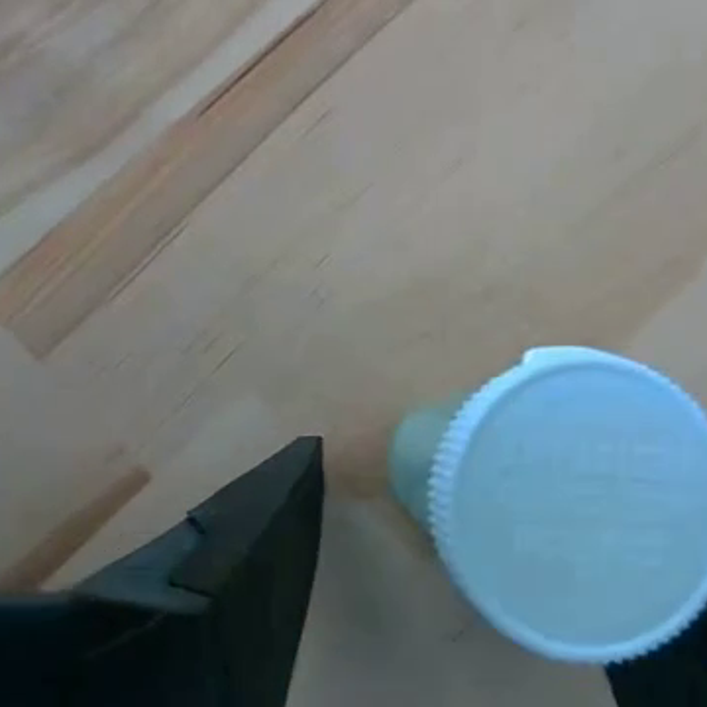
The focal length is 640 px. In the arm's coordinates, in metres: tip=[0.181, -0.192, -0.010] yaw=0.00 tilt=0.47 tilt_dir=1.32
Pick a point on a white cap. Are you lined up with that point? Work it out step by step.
White cap: pixel (580, 503)
Where the gripper would land: (430, 464)
Offset right in the picture ≈ 0.003 m
Offset up in the picture ≈ 0.000 m
Picture right, in the arm's axes = (cos(yaw), sin(yaw)) = (cos(0.00), sin(0.00)) = (1.000, 0.000)
Picture up, in the arm's axes = (-sin(yaw), cos(yaw)) = (0.000, 1.000)
Move = offset right * picture right + offset up * picture up = 0.003 * (1.000, 0.000) + 0.000 * (0.000, 1.000) = (0.003, 0.000) m
Goal = tip + move = (0.181, -0.192) + (0.003, 0.000) = (0.184, -0.192) m
Distance to move = sqrt(0.003^2 + 0.000^2) = 0.003 m
Lined up (within 0.02 m)? 0.003 < 0.02, so yes
